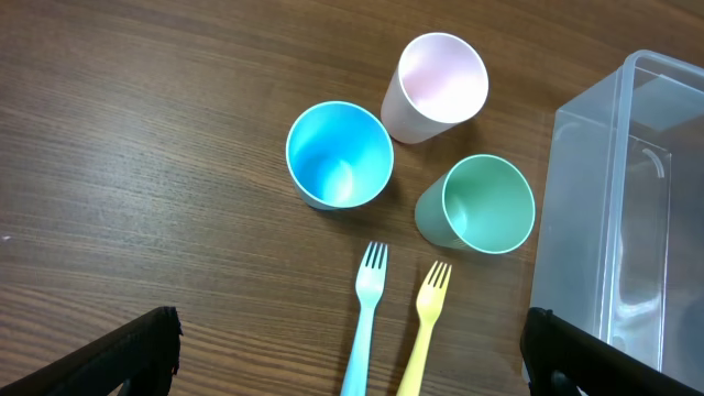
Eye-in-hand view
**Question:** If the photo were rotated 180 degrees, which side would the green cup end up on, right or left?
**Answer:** Left.

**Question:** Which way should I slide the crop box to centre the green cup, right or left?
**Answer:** Right.

